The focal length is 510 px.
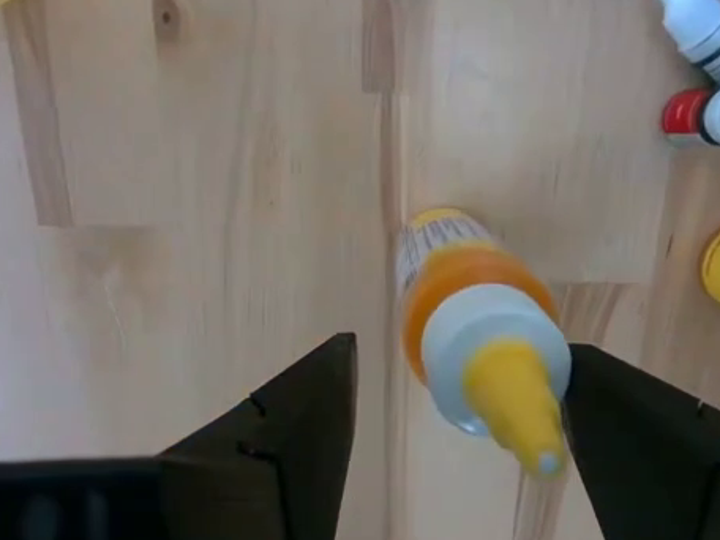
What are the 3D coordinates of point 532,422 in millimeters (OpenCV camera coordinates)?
(25, 22, 71)

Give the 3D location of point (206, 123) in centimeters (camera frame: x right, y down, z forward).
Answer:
(-5.0, -4.8, 17.4)

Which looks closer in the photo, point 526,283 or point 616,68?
point 526,283

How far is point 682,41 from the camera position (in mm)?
151

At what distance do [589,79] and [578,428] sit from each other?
0.13 metres

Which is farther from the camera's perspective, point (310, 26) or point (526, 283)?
point (310, 26)

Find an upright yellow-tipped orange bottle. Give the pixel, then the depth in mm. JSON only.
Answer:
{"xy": [476, 337], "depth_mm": 89}

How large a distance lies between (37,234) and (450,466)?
0.17m

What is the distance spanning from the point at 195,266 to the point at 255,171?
0.04 meters

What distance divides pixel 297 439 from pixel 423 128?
0.424ft

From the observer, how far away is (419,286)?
112mm

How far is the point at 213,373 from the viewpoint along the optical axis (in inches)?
7.79

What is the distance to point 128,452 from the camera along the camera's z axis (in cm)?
20.8

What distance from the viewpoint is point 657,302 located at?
0.18 metres

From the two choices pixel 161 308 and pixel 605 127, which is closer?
pixel 605 127

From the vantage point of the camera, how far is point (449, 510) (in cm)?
21.3

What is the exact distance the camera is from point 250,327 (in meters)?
0.19

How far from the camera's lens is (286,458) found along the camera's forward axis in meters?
0.06
